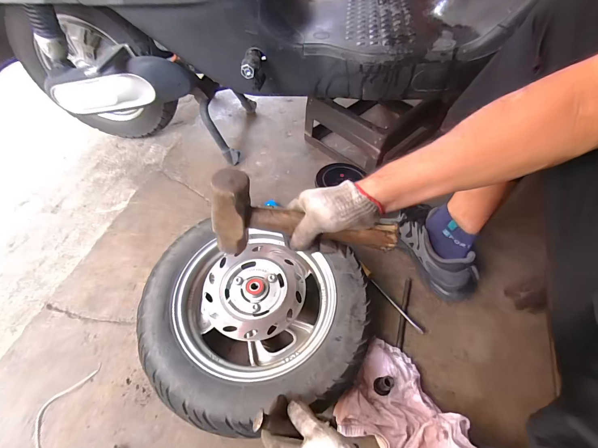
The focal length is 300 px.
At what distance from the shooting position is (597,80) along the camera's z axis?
0.27m

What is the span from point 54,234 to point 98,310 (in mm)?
300

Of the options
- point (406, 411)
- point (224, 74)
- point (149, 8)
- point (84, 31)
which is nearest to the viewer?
point (406, 411)

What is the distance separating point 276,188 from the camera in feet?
2.58

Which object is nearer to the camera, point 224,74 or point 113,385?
point 113,385

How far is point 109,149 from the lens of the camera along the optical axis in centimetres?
95.2

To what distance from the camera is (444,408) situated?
1.635 feet

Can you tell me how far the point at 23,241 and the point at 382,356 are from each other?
2.874 ft

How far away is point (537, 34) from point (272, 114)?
2.494 ft

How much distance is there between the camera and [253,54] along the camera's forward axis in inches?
22.33

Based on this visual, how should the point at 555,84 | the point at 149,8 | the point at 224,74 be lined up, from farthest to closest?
the point at 224,74 > the point at 149,8 > the point at 555,84

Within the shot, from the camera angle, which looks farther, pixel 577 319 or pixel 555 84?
pixel 577 319

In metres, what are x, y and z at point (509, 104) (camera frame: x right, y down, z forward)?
(0.217, -0.123, 0.307)

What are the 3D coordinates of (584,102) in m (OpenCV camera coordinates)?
(0.261, -0.111, 0.273)

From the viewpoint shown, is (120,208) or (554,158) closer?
(554,158)

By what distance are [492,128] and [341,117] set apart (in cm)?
47.6

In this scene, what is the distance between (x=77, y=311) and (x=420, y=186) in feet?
2.17

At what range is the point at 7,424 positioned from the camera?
0.48 meters

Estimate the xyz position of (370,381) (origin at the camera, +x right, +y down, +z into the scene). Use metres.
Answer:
(0.124, 0.272, 0.516)

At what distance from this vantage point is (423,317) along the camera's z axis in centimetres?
58.4

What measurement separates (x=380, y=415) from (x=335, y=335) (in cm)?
14.7

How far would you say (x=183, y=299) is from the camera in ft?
1.67

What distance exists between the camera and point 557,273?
0.40 meters
